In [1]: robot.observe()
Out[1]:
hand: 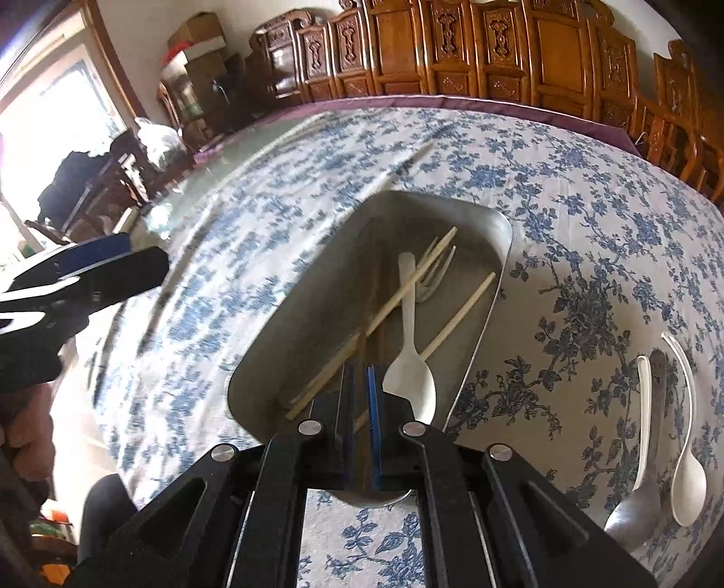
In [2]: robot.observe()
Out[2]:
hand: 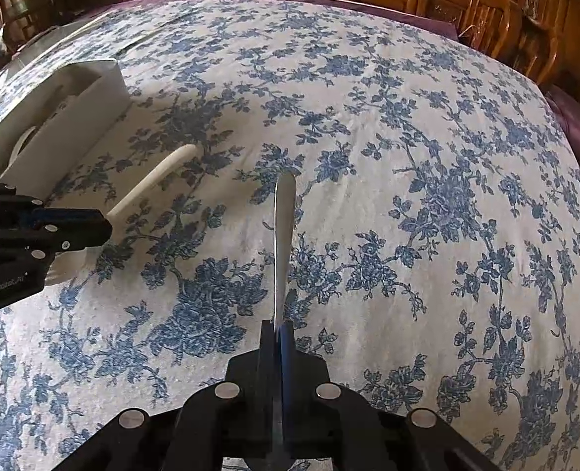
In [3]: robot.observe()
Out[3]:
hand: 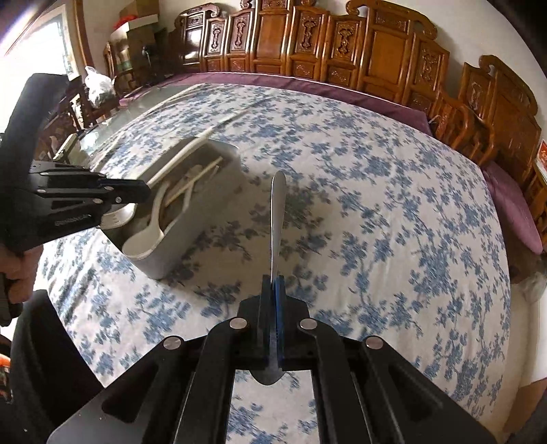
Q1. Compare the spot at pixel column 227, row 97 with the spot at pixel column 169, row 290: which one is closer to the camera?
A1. the spot at pixel column 169, row 290

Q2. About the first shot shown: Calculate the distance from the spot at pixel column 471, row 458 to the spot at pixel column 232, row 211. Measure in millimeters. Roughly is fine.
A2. roughly 439 mm

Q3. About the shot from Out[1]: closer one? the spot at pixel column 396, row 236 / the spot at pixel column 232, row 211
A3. the spot at pixel column 396, row 236

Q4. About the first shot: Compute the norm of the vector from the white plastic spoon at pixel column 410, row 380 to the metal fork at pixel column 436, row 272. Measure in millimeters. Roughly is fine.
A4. roughly 90 mm

